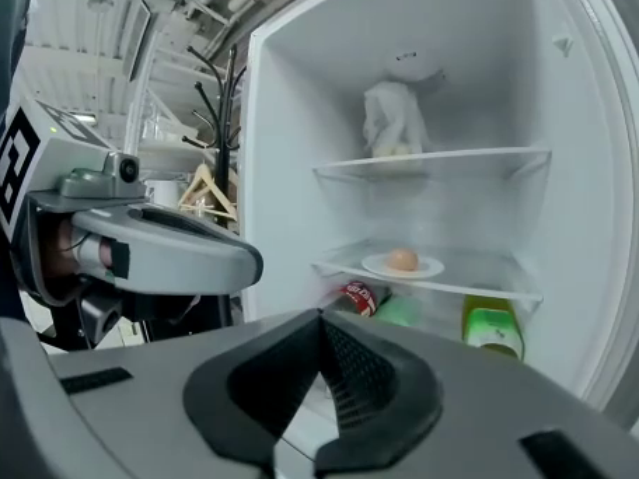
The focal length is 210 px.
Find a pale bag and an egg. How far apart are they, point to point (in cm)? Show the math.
Pale bag: at (394, 119), depth ≈ 42.6 cm
Egg: at (404, 261), depth ≈ 36.4 cm
Gap in the image plane ≈ 28.8 cm
Depth gap = 42.6 - 36.4 = 6.2 cm
Straight-line distance = sqrt(gap in the image plane^2 + depth gap^2) = sqrt(28.8^2 + 6.2^2) = 29.5 cm
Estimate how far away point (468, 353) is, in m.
0.061
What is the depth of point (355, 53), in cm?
35.4
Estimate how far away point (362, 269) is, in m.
0.380
